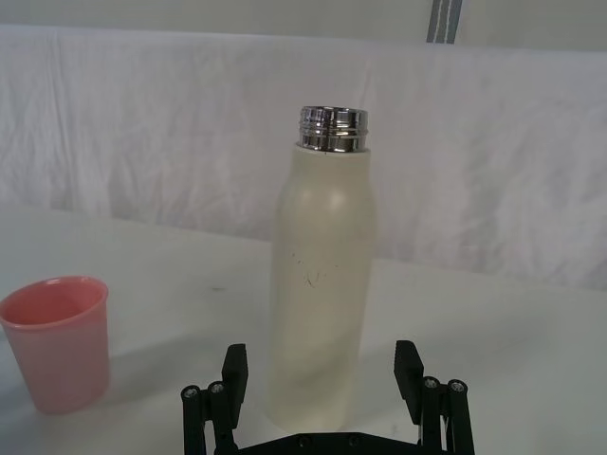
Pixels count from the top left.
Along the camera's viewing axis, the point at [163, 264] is 50.8 cm out.
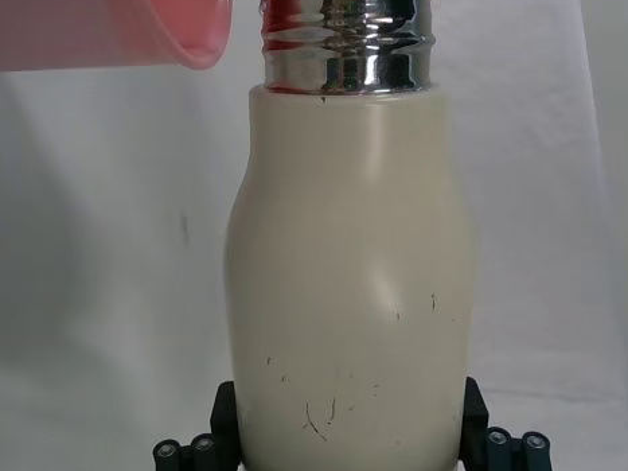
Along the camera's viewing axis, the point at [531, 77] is 50.2 cm out.
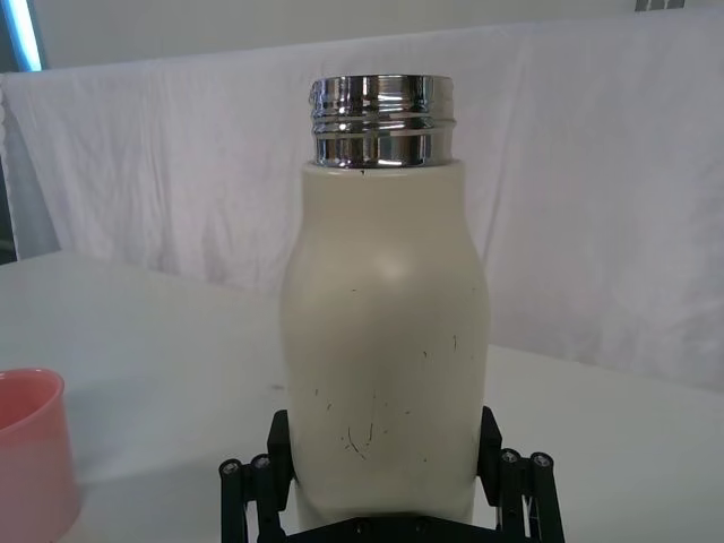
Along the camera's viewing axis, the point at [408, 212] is 11.2 cm out.
